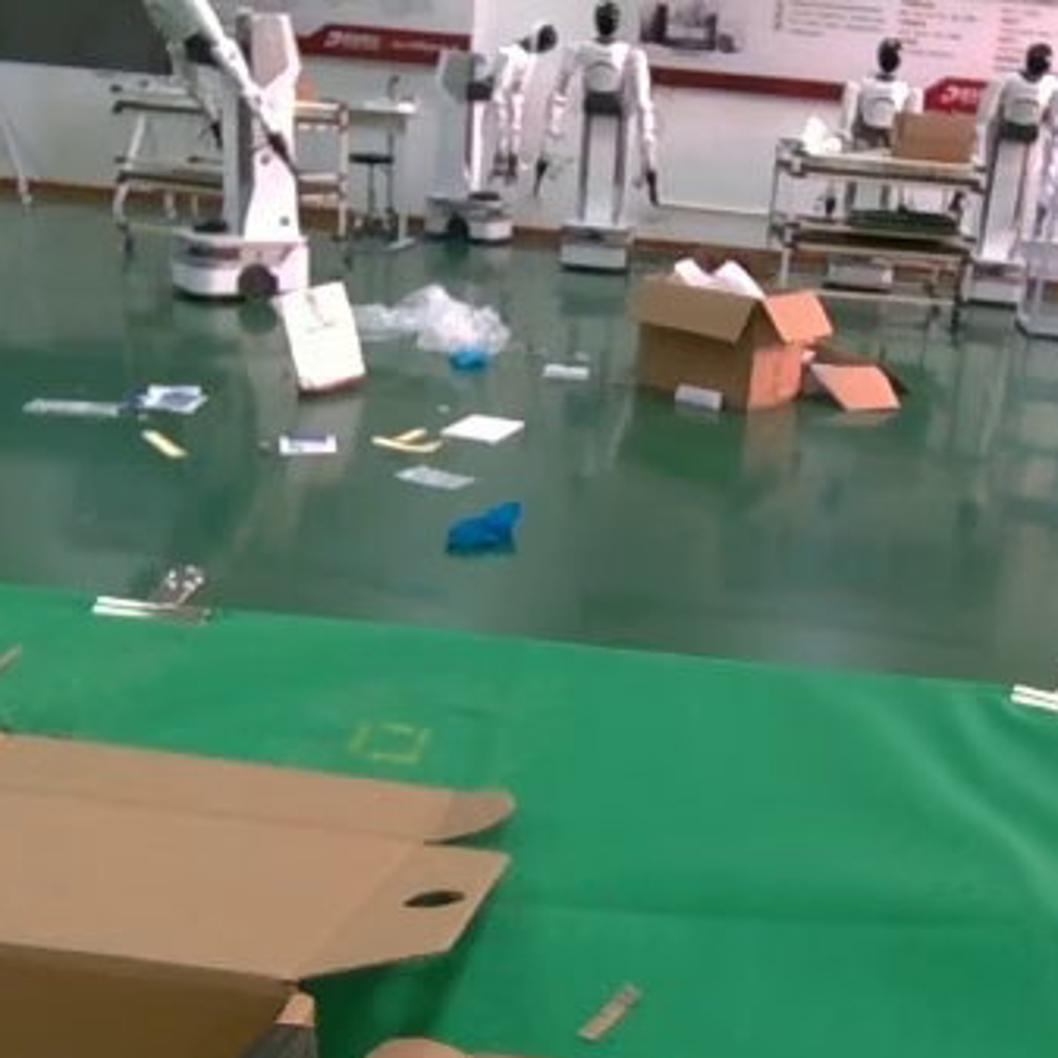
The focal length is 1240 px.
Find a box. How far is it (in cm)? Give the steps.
Pixel: (733, 346)
Opposite edges: (641, 336), (806, 354)
Size in the image = sqrt((806 - 641)^2 + (354 - 336)^2) = 166 px
True size ≈ 60.1 cm
Distance from the camera = focal length * true size / size in the image = 1240 * 60.1 / 166 = 448.9 cm
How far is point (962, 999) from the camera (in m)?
0.52
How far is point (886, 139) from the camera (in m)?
5.83
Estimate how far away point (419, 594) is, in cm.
269.1
